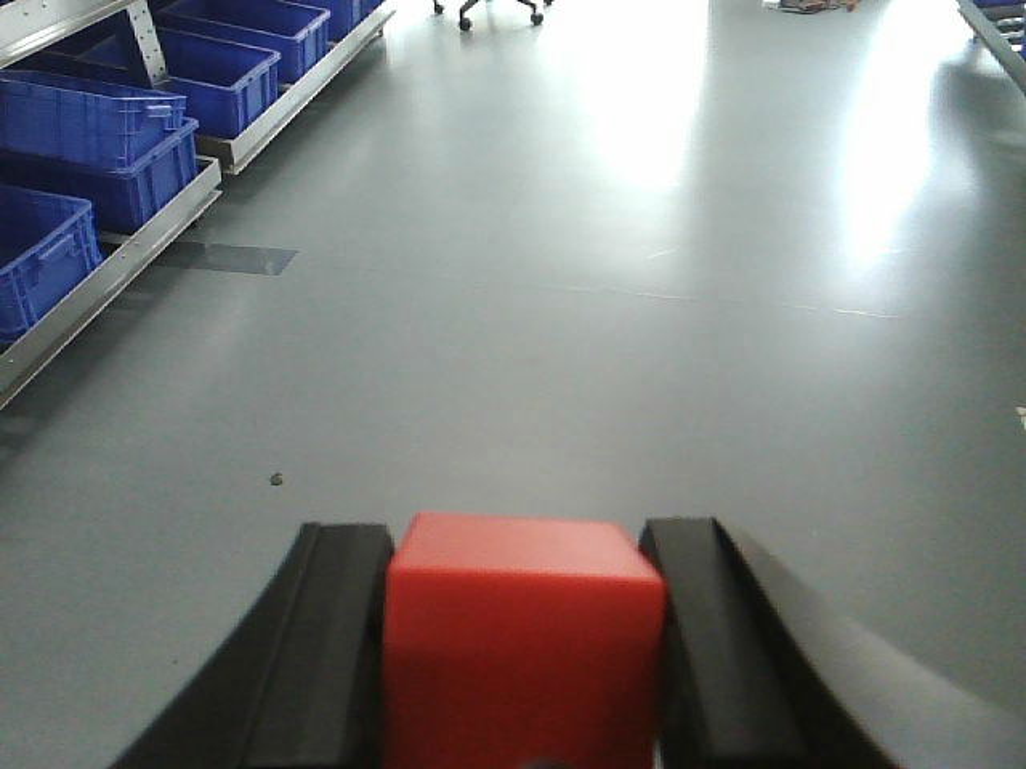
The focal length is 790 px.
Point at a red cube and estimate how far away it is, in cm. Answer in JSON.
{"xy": [525, 620], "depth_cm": 9.8}
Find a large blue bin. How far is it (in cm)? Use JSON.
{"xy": [55, 116], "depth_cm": 179.4}
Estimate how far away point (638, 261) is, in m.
2.126
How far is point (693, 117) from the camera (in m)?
2.896
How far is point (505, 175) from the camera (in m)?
2.590
